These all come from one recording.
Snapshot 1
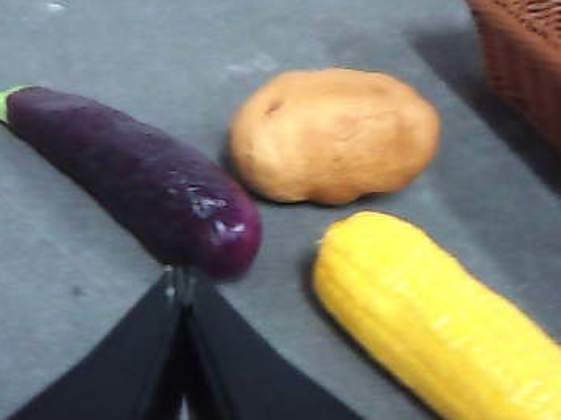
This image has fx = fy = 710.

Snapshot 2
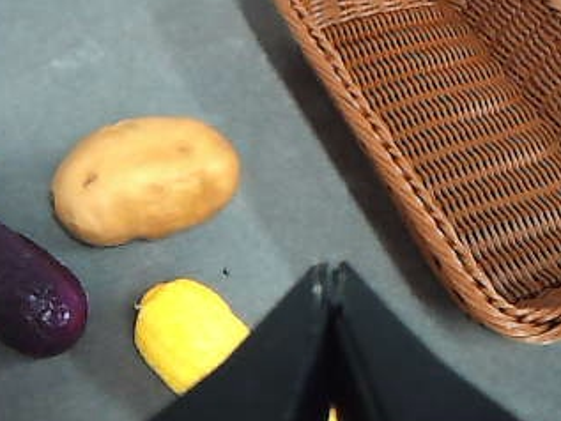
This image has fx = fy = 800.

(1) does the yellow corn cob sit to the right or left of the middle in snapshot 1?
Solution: right
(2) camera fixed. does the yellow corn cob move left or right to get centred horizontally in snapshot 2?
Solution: right
